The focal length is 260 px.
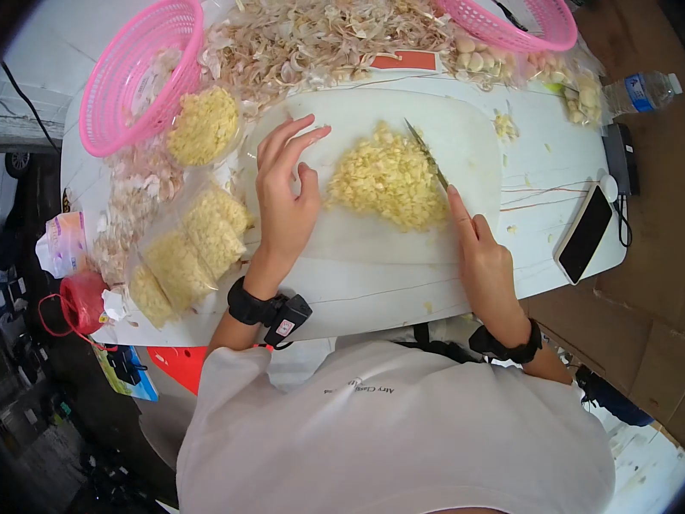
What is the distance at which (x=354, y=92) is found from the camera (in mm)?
277

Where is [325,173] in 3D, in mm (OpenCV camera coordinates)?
(-21, -98, 298)

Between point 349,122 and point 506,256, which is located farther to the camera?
point 349,122

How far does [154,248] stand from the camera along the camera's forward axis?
0.269m

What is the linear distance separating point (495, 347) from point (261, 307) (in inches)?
11.46

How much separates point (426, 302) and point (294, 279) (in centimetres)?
16.9

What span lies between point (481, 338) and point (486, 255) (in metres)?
0.127

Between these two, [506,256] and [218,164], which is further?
[218,164]

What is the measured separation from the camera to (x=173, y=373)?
62.1cm

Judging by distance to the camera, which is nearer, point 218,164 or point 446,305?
point 218,164

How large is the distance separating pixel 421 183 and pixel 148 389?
3.725ft

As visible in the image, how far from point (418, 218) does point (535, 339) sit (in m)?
0.209

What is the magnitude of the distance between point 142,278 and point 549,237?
1.932 feet

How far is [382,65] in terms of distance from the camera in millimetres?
259

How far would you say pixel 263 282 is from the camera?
0.874ft

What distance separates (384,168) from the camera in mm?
271

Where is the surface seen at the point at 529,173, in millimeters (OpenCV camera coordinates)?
(257, -116, 282)

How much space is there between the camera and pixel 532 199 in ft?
0.948

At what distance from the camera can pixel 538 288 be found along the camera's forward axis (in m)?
0.310

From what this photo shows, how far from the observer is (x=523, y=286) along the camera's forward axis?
309 millimetres

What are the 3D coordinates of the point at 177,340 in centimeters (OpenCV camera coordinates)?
(-27.1, 13.6, 35.3)
